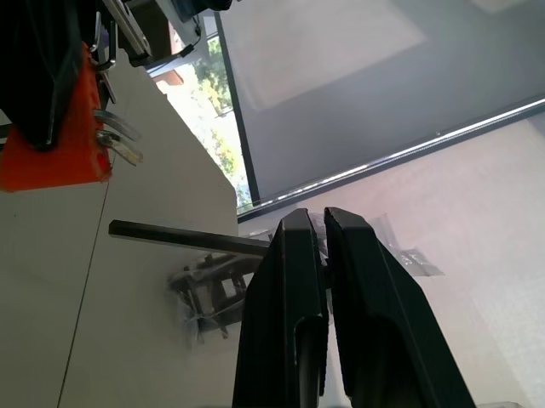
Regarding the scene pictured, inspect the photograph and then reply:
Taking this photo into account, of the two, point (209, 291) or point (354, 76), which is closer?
point (209, 291)

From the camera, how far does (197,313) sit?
0.445 meters

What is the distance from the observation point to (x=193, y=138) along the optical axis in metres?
0.852

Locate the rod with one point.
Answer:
[184,238]

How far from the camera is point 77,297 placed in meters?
0.304

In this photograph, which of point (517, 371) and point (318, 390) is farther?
point (517, 371)

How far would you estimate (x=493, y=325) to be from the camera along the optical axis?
1.908ft

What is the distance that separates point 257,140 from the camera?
958mm

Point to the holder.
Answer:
[64,168]

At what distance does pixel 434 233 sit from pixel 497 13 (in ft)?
1.986

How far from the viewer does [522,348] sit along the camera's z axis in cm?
55.6

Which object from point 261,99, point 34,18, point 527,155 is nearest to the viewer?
point 34,18

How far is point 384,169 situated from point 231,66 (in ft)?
2.073

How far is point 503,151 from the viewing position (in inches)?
28.02

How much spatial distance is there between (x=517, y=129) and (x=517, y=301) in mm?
373

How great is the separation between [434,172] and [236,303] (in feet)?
1.792

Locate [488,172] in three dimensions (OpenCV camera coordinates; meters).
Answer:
(0.462, -0.065, 0.704)

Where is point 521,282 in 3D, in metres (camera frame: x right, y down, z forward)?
(0.449, 0.141, 0.594)

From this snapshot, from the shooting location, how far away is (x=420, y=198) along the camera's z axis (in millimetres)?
731
